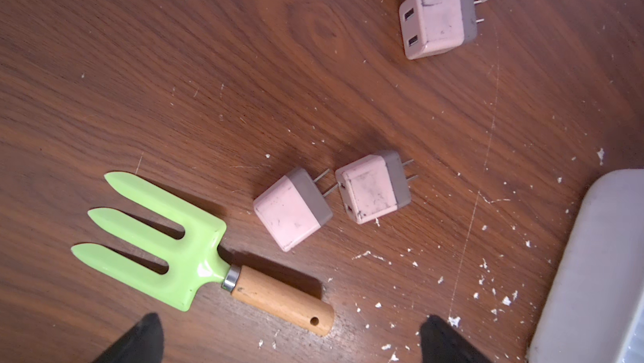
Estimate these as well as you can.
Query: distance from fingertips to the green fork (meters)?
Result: Close to 0.115 metres.
